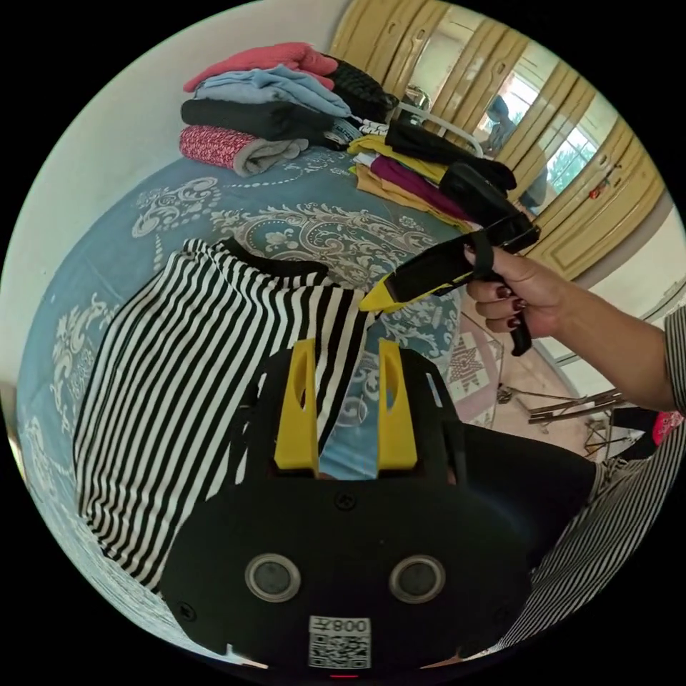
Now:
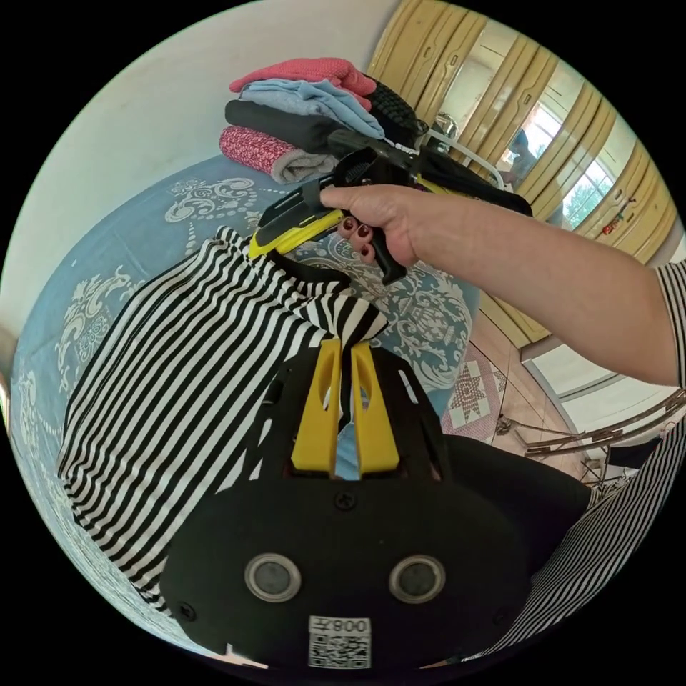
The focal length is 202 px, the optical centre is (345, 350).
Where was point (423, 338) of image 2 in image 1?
[409, 324]
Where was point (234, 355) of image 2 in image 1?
[215, 367]
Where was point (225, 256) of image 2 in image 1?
[192, 265]
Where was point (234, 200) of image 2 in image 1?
[198, 202]
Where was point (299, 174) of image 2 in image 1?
[263, 163]
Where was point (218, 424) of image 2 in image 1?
[210, 441]
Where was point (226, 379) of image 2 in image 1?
[210, 394]
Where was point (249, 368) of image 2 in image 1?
[232, 380]
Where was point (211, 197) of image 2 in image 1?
[175, 203]
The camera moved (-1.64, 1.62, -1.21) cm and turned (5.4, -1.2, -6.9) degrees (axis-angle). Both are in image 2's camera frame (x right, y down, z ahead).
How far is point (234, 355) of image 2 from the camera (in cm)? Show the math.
Same point in image 1: (215, 367)
Lens distortion: too large to triangulate
Depth by eye: about 20.6 cm
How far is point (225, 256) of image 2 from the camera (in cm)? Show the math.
Same point in image 1: (192, 265)
Lens distortion: too large to triangulate
Depth by eye: about 24.0 cm
